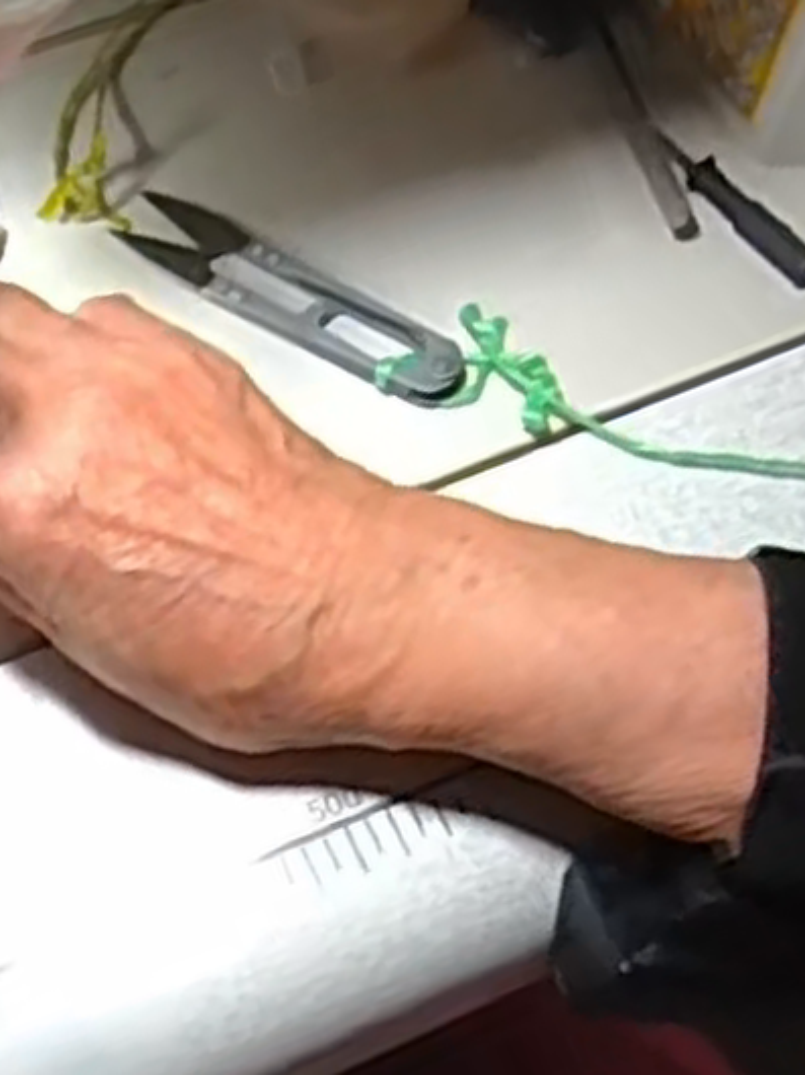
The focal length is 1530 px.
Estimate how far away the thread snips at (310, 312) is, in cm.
38.8
